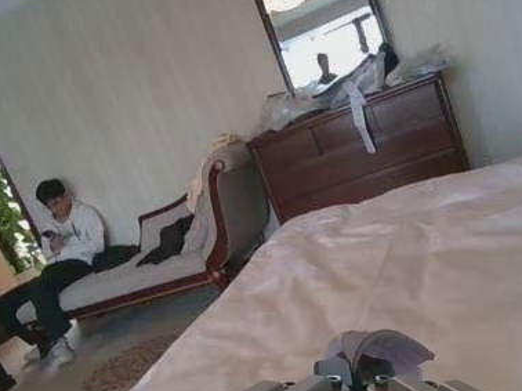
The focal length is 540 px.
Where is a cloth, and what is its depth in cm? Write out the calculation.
Position in the image: (82, 232)
Opposite edges: (73, 203), (73, 259)
Size in the image = 259 - 203 = 56 px
Actual size ≈ 43.2 cm
Depth = focal length · actual size / size in the image = 540 · 43.2 / 56 = 416.6 cm
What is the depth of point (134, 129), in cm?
387.2
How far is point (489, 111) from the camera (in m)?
3.31
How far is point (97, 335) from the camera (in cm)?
380.3
